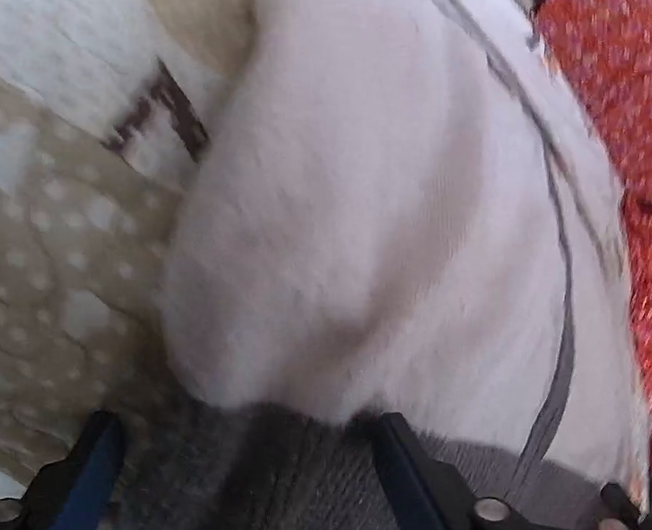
(1) What depth would a depth sensor at the camera report for point column 361, row 313, in metres?
Solution: 0.12
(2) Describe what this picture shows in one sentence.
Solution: A pale pinkish-white piece of fabric with dark grey parts lies on a beige patterned quilted cloth, with something red at the right and dark gripper fingers at the bottom edge.
(3) What's the camera depth reading for point column 148, row 57, in metres?
Solution: 0.09
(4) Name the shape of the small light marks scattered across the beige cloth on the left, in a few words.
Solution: Roundish dots
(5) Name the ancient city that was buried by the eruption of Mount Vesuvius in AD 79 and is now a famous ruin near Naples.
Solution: The city was Pompeii.
(6) How far does the camera sit from point column 127, row 456, in metres?
Solution: 0.10
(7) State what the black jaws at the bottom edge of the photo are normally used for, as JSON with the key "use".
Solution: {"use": "gripping and picking up objects"}
